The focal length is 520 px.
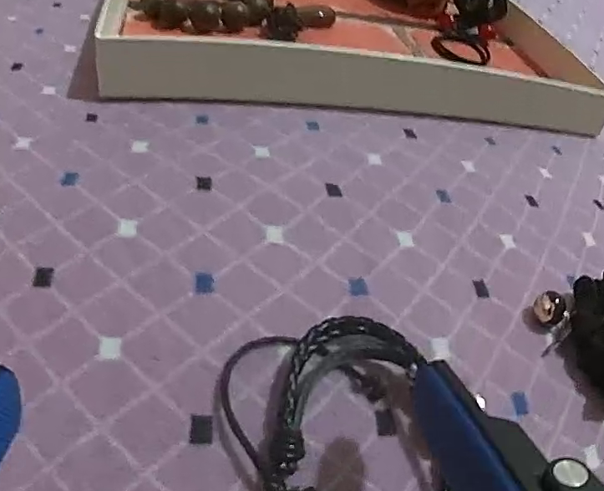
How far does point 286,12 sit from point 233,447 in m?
0.274

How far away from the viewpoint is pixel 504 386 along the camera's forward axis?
0.540 feet

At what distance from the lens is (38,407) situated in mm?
125

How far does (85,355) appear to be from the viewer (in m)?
0.140

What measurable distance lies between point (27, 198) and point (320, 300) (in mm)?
116

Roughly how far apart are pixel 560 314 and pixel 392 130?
5.11 inches

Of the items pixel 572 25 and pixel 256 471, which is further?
pixel 572 25

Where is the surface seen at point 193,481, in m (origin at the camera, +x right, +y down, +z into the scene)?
(-0.026, 0.062, 0.122)

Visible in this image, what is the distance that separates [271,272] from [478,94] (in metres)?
0.176

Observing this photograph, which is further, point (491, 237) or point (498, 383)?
point (491, 237)

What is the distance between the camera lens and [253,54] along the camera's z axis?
0.236 meters

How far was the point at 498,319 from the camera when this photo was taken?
0.185 m

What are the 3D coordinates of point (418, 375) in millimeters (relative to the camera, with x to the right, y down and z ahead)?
(29, 32, 122)

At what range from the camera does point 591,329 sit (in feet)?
0.564

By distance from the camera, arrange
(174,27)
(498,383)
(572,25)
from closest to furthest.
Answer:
1. (498,383)
2. (174,27)
3. (572,25)

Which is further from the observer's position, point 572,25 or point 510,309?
point 572,25

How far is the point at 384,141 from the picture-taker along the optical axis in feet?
0.827

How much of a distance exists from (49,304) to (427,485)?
127 mm

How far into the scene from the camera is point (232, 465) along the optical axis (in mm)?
128

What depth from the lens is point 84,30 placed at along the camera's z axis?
11.30 inches

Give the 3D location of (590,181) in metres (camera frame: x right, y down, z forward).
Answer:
(0.175, -0.035, 0.273)

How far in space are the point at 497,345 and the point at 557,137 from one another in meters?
0.189

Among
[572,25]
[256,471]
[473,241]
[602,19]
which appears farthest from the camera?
[602,19]
